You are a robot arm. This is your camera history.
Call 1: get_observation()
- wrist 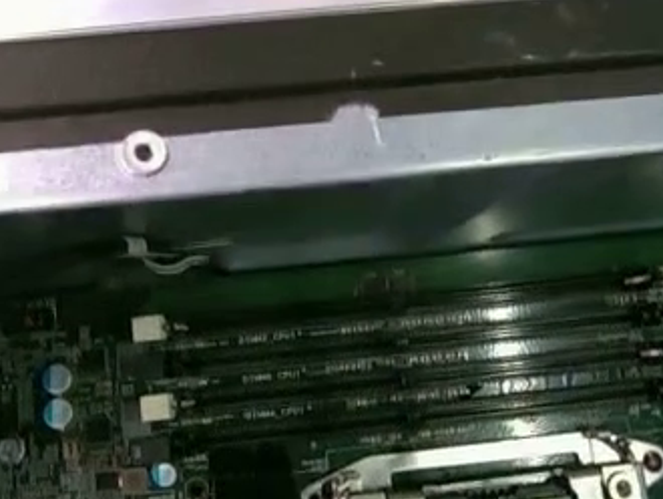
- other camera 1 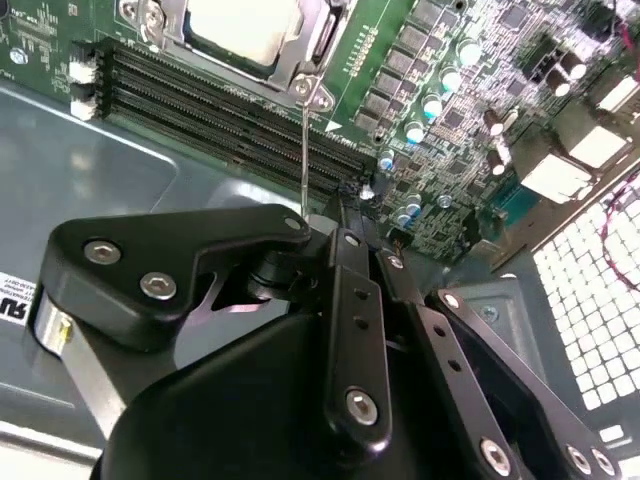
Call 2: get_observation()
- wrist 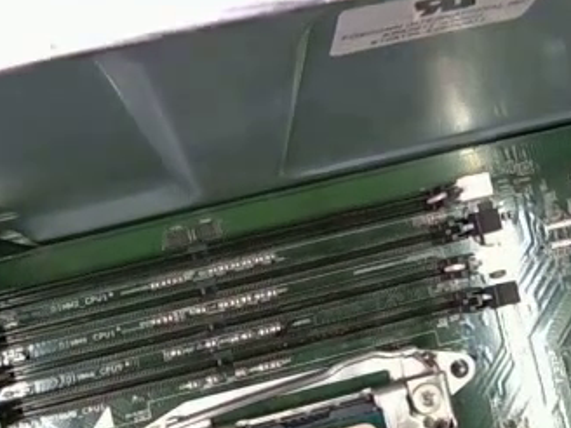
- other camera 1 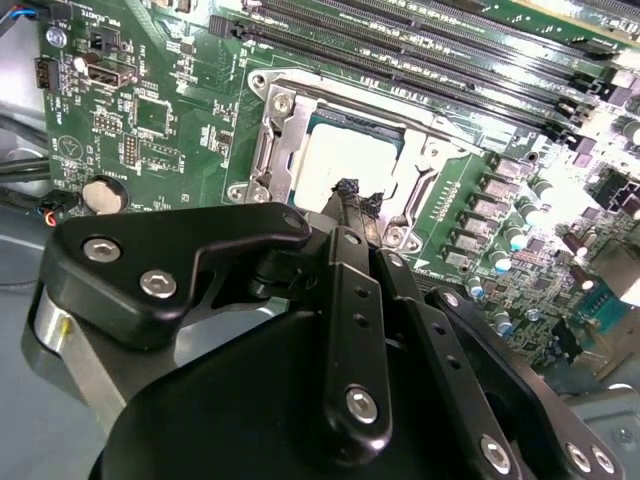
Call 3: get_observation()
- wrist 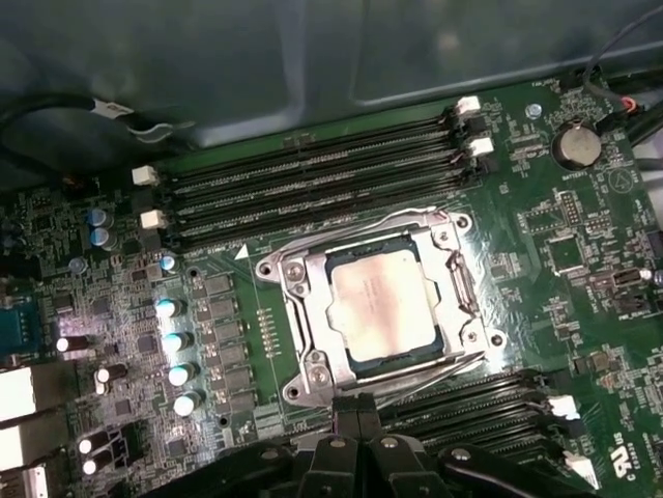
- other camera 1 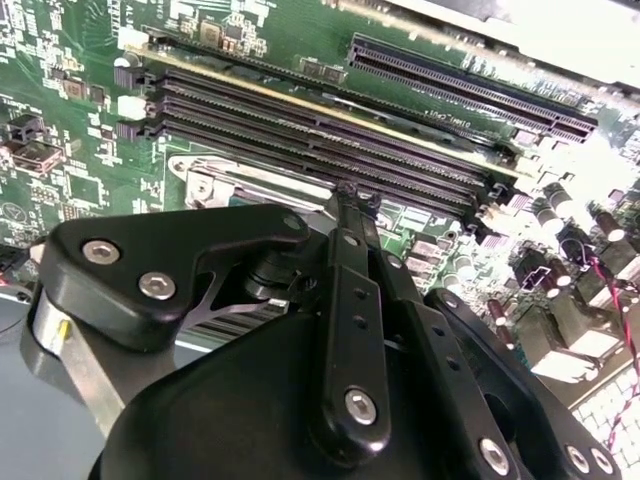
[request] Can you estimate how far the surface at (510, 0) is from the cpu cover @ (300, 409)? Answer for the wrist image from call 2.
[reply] 12.7 centimeters
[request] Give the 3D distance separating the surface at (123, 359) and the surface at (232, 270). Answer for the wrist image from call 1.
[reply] 3.9 centimeters
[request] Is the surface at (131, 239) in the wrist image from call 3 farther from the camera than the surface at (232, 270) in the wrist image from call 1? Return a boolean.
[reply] False
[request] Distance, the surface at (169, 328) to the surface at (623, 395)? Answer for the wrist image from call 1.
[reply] 12.9 centimeters
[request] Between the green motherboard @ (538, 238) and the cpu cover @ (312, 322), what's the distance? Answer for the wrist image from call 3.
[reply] 11.4 centimeters
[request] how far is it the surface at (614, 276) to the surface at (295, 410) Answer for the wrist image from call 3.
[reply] 15.3 centimeters
